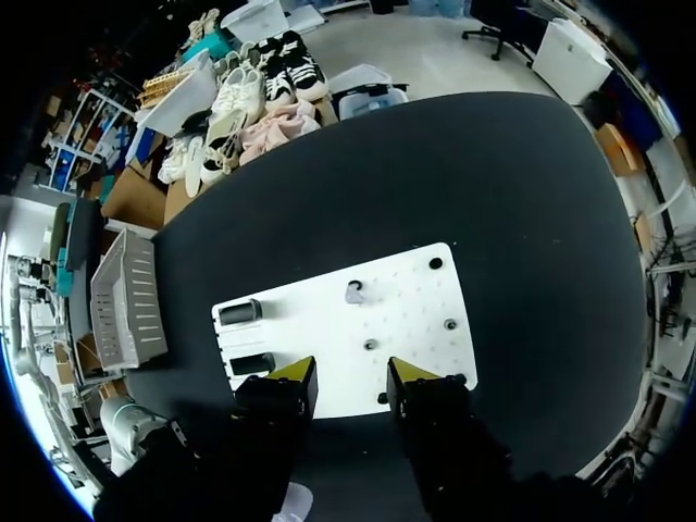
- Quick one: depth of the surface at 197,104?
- Approximately 630 mm.
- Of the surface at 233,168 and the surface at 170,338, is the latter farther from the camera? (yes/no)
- no
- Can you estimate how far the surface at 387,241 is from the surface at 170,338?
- I get 390 mm.
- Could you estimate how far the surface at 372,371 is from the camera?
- The surface at 372,371 sits about 218 mm away.
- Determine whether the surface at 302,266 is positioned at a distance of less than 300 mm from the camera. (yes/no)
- yes
